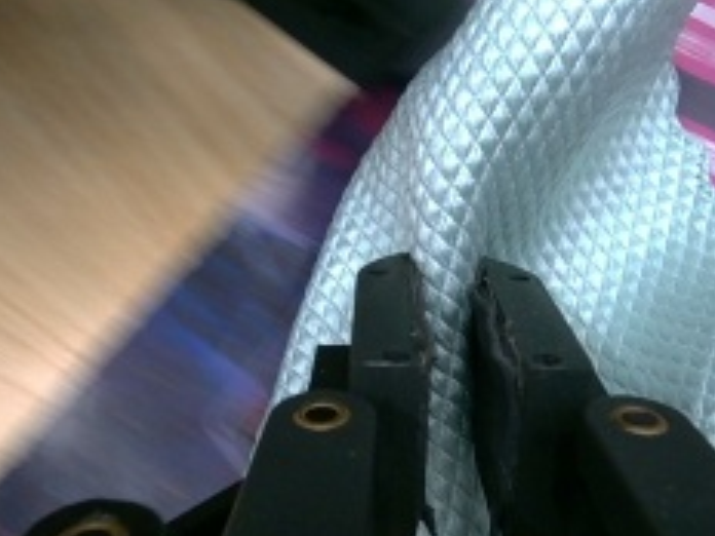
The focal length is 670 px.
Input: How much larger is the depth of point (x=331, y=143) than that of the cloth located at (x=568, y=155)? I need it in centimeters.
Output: 4.3
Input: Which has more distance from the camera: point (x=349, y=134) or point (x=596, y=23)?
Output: point (x=349, y=134)
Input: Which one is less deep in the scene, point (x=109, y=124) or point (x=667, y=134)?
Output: point (x=667, y=134)
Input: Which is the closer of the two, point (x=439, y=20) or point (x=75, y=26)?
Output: point (x=439, y=20)
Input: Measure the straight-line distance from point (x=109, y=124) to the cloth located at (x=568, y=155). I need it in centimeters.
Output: 9.6
